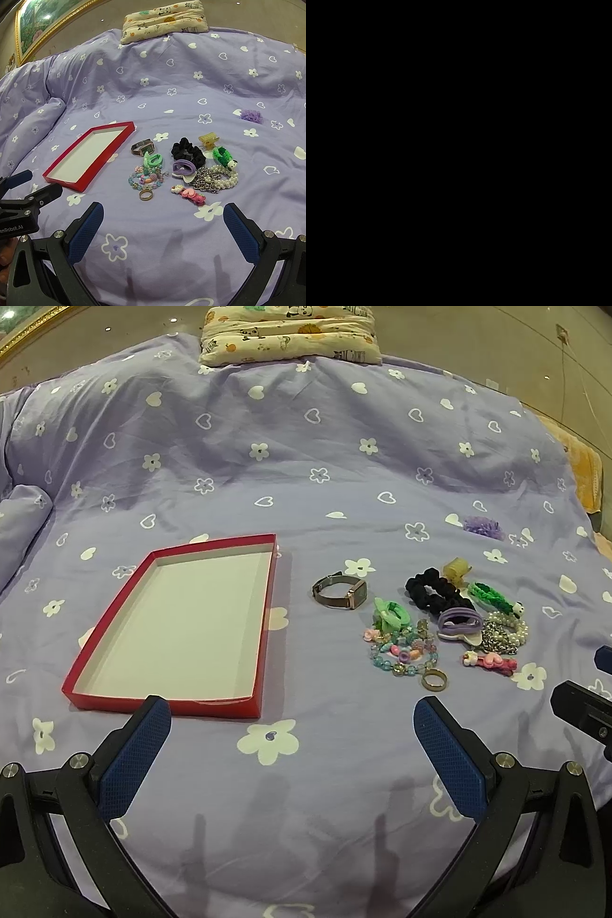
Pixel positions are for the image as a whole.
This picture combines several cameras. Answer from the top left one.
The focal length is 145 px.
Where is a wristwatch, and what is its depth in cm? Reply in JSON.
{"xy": [142, 148], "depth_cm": 34.7}
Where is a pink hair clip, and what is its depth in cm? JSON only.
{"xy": [191, 194], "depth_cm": 21.7}
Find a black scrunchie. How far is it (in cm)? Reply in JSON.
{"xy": [186, 150], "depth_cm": 30.8}
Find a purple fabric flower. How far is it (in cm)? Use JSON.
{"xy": [251, 116], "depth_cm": 35.7}
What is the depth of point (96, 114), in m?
0.642
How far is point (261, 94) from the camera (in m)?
0.449
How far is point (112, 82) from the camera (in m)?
0.620
